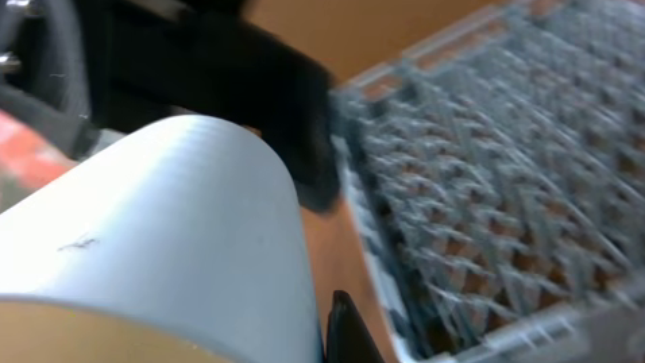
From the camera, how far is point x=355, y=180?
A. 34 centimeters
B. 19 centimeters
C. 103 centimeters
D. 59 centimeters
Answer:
D.
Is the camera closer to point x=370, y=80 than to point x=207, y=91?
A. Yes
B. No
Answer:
B.
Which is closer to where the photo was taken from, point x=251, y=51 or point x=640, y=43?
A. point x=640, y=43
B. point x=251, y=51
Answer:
B.
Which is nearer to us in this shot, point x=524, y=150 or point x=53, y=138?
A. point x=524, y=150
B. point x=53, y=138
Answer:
B.
